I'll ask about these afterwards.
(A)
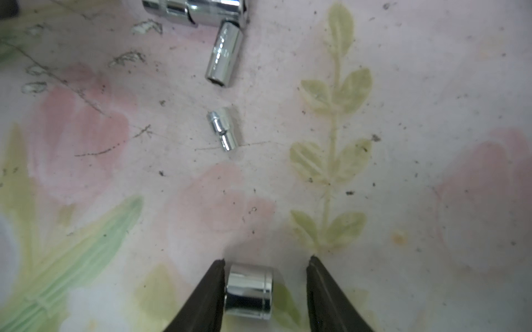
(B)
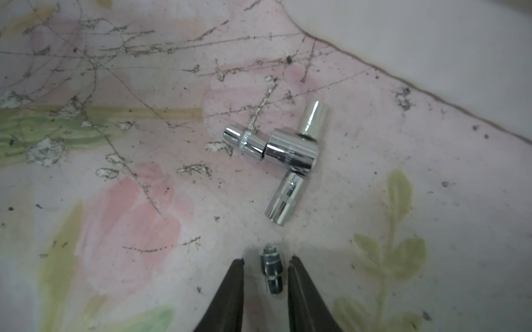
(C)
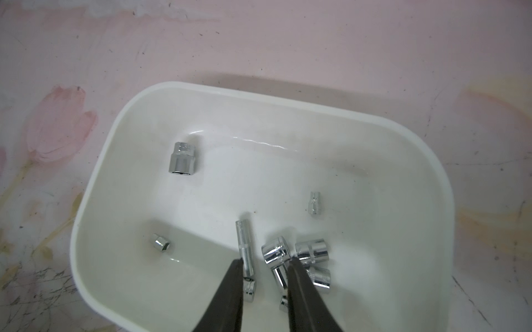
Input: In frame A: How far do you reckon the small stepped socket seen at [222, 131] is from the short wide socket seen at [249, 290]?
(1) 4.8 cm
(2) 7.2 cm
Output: 2
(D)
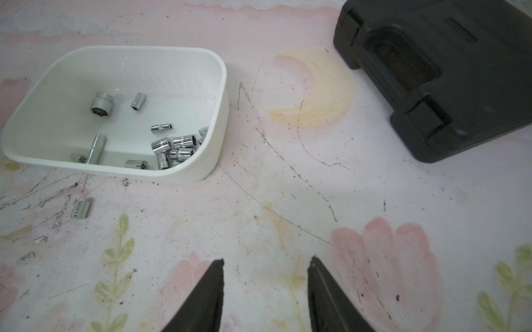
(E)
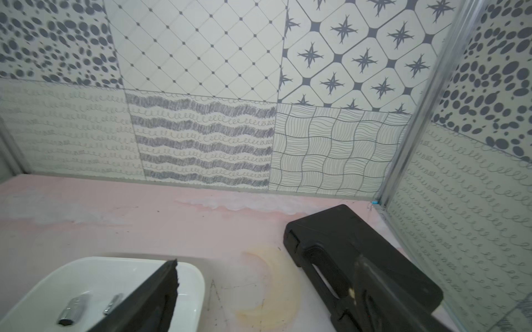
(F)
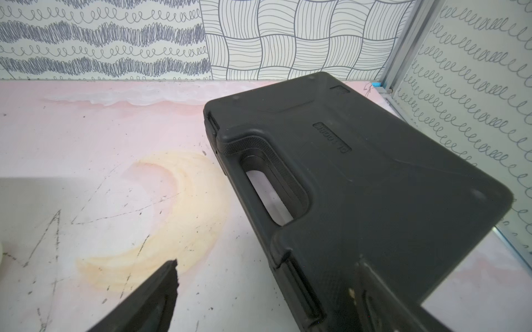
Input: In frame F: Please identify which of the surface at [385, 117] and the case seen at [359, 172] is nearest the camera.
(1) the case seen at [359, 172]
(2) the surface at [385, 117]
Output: 1
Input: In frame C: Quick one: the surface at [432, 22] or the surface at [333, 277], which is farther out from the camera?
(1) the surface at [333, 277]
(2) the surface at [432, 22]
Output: 2
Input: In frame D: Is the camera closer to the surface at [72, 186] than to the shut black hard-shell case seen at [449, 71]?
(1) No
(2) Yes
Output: 1
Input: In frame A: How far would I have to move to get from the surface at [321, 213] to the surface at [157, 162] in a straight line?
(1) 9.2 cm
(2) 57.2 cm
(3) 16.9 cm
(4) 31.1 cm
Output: 1
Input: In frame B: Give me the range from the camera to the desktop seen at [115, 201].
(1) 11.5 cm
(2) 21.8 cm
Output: 1
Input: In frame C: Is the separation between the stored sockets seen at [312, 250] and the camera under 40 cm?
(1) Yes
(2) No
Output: 1
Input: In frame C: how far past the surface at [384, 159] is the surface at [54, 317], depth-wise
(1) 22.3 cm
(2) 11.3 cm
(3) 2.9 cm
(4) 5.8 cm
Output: 4
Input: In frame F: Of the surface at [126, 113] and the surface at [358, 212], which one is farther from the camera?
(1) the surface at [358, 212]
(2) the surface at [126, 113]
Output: 2
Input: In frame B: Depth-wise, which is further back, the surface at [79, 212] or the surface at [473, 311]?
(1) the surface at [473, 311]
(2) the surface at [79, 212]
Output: 2
